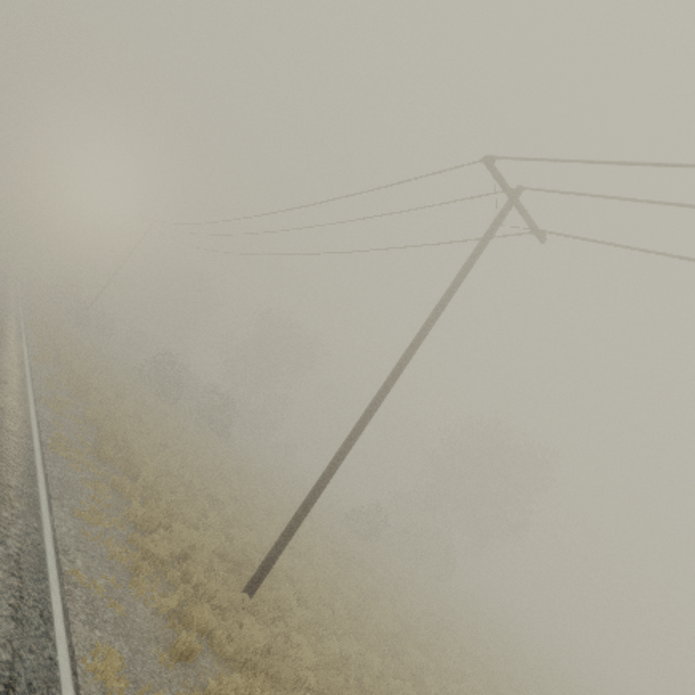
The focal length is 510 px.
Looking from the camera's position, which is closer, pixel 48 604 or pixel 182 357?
pixel 48 604

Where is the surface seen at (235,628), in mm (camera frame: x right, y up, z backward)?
(-2316, -5802, -9880)

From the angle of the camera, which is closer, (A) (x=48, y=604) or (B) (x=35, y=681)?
(B) (x=35, y=681)

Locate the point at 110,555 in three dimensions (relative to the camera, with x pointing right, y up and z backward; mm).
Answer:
(-4877, -4307, -9755)

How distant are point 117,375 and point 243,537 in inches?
778

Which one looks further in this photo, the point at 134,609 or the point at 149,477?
the point at 149,477

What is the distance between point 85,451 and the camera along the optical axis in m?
14.4

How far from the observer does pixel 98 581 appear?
8.38m

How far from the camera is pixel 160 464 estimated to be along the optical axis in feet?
58.7

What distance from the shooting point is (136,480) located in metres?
15.6

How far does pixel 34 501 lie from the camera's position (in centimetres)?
940

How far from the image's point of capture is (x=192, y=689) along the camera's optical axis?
7.45 metres

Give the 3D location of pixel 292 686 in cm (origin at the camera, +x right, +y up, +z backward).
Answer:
(-106, -646, -918)

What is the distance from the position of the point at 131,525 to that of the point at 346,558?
14.4 meters

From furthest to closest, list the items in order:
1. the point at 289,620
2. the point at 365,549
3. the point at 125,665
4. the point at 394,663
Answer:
1. the point at 365,549
2. the point at 394,663
3. the point at 289,620
4. the point at 125,665

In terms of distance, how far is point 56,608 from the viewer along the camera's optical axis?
6.86 m

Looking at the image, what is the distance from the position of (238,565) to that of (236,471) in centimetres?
1214

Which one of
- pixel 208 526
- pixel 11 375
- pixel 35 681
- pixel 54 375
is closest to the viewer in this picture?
pixel 35 681

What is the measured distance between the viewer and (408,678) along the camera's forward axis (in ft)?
46.5

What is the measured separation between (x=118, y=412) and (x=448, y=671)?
641 inches
